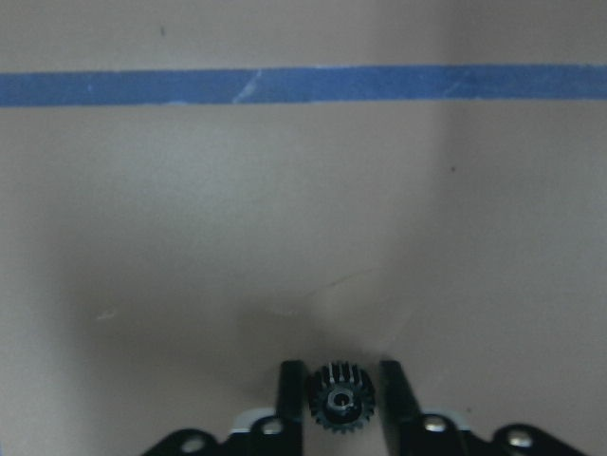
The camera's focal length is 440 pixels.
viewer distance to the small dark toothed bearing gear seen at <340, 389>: 14.6 centimeters
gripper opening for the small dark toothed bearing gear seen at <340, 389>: 2.2 centimeters
